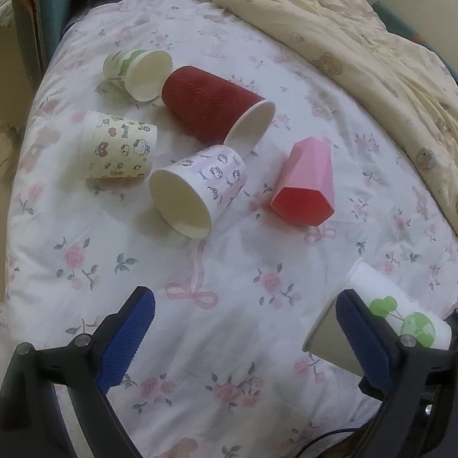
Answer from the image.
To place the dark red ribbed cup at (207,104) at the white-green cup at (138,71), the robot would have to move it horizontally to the left in the image.
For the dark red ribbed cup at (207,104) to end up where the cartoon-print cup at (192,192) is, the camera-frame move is 0 centimeters left, 10 centimeters down and 5 centimeters back.
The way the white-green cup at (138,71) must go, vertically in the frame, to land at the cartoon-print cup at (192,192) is down.
